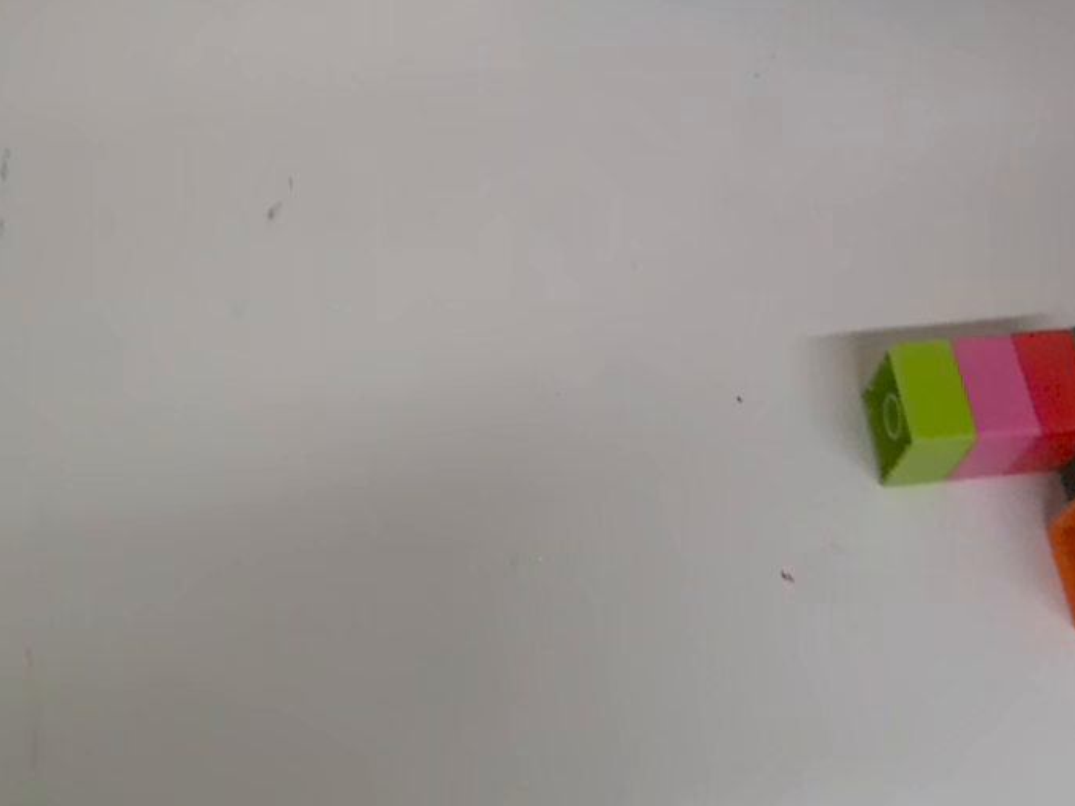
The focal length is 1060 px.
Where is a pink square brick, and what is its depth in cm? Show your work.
Location: (1007, 423)
Edges: (994, 476), (996, 337)
Span in pixels = sqrt((996 - 994)**2 + (476 - 337)**2) = 139 px
Physical span ~ 3.9 cm
Depth = focal length * physical span / span in pixels = 1060 * 3.9 / 139 = 29.7 cm
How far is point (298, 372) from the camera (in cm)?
33.9
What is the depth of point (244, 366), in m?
0.339
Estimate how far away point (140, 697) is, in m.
0.294
